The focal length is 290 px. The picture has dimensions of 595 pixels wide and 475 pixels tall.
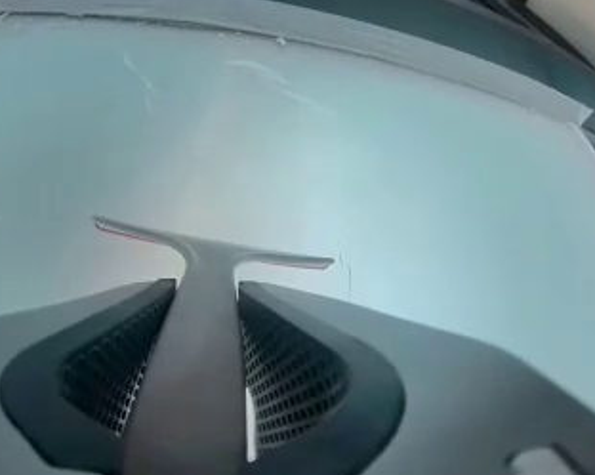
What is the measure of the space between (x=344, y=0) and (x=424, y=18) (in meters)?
0.13

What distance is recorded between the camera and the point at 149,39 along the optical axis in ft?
0.93

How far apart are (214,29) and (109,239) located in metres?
0.34

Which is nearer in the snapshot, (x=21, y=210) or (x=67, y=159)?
(x=21, y=210)

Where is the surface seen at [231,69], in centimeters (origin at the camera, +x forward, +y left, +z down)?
(29.7, 7.1, -19.6)

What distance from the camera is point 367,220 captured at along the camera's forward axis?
0.26 m

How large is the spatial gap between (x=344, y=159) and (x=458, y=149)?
0.18 m

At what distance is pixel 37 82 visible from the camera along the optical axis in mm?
200

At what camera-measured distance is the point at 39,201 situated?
16.8 cm

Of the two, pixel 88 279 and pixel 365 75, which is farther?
pixel 365 75

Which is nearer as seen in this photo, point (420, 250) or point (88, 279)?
point (88, 279)

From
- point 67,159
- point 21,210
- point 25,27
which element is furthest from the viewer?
point 25,27

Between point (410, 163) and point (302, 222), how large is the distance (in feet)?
0.51

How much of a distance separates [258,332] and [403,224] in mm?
201

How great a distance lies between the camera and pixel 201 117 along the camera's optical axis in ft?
0.83

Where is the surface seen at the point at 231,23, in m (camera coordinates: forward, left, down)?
(0.329, 0.080, -0.299)

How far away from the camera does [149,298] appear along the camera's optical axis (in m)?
0.10

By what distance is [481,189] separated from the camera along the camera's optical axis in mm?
331

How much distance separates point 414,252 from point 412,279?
0.03 meters

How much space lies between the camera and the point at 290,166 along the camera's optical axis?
10.22 inches

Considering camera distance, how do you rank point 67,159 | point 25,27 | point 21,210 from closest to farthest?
1. point 21,210
2. point 67,159
3. point 25,27

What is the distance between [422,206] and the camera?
0.949ft

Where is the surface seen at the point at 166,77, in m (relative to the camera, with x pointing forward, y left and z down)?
(0.262, 0.140, -0.173)
